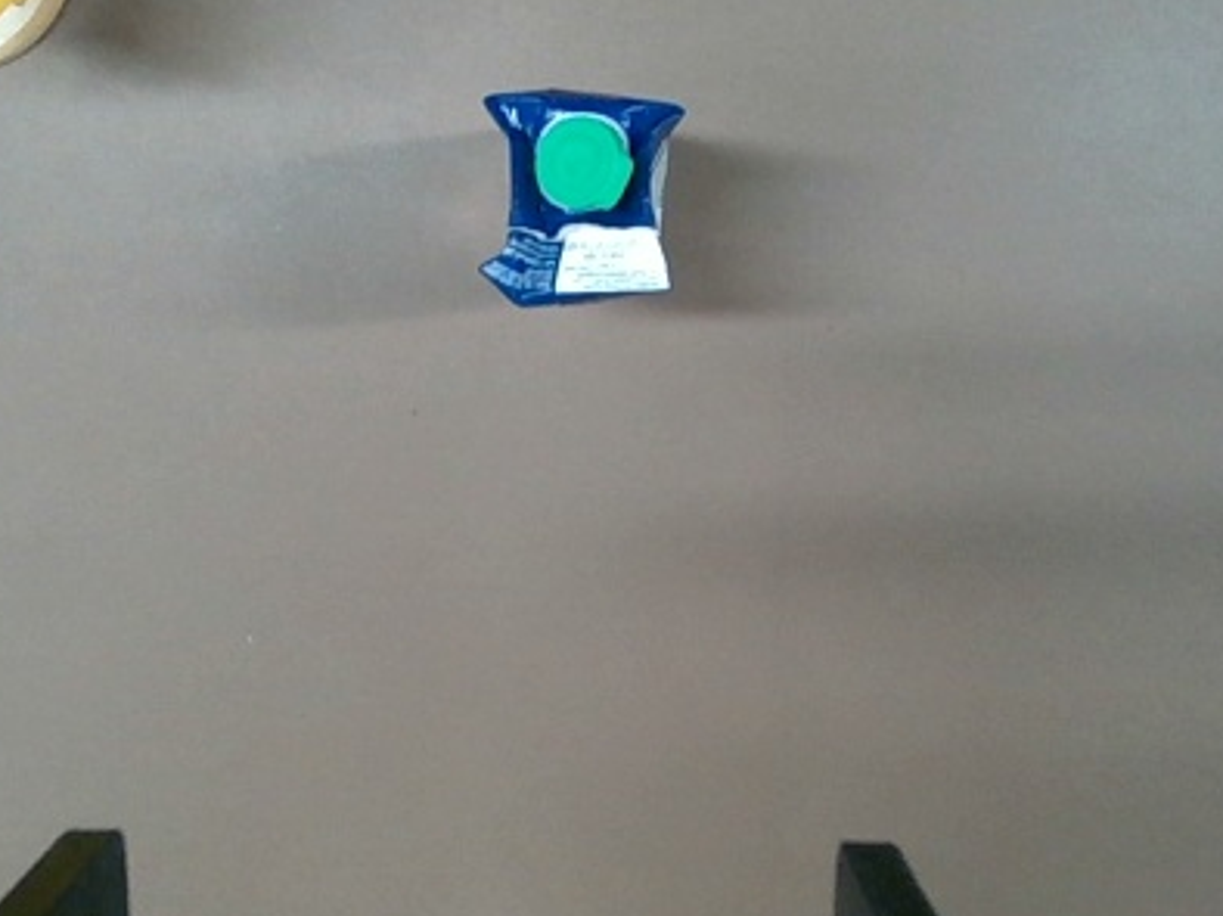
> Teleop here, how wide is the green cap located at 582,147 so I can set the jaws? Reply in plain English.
3.3 cm wide.
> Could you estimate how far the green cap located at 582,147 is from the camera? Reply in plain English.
The green cap located at 582,147 sits about 40.3 cm away.
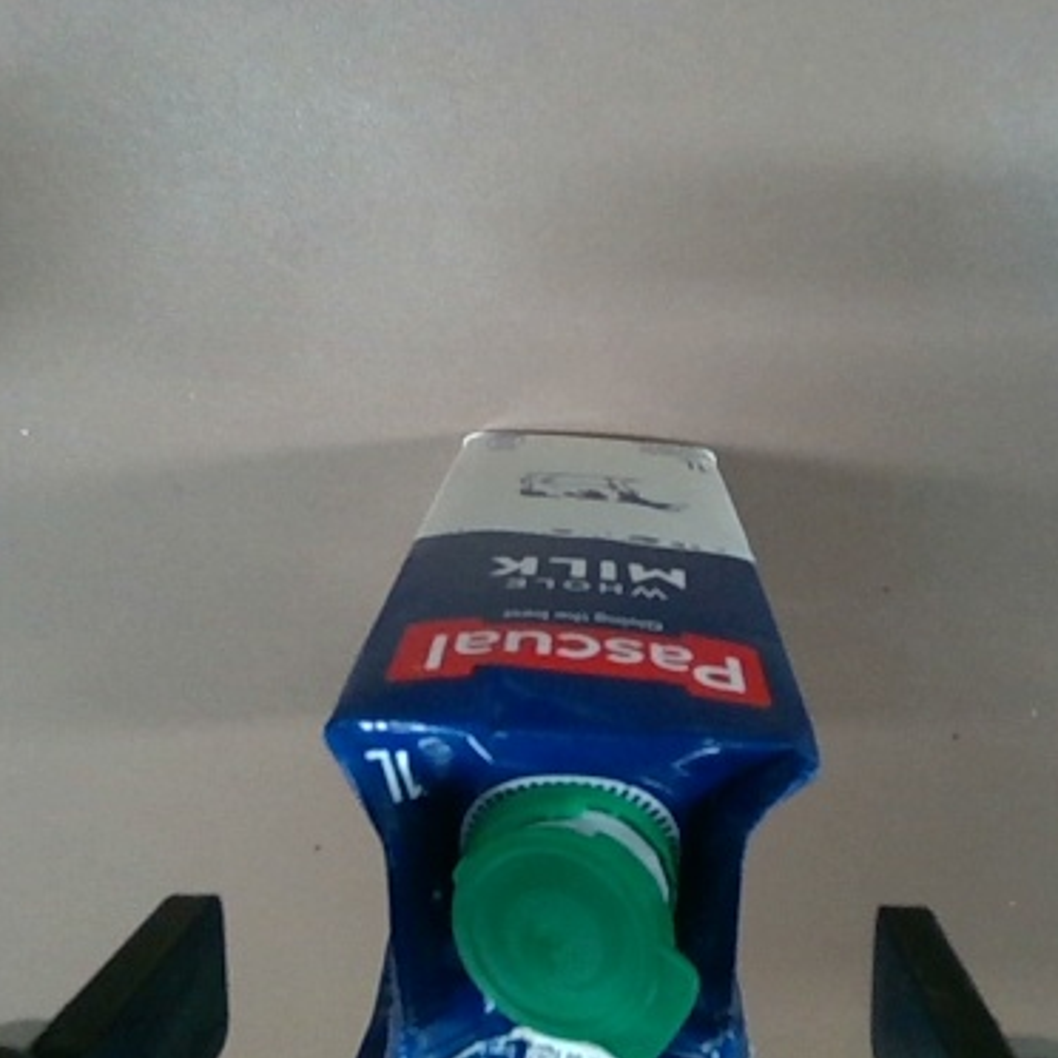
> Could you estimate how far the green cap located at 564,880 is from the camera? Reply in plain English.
The green cap located at 564,880 sits about 14.1 cm away.
